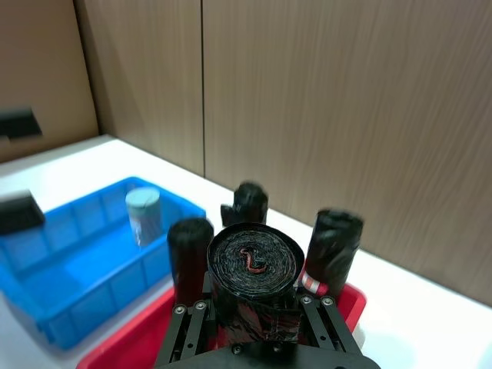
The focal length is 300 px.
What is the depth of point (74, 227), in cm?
45.9
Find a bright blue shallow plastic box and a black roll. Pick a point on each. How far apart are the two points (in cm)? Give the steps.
Bright blue shallow plastic box: pixel (72, 270), depth ≈ 42.6 cm
Black roll: pixel (255, 261), depth ≈ 13.6 cm
Gap in the image plane ≈ 26.4 cm
Depth gap = 42.6 - 13.6 = 29.0 cm
Distance = √(gap in the image plane² + depth gap²) = √(26.4² + 29.0²) = 39.2 cm
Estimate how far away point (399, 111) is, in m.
0.39
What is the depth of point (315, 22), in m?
0.41
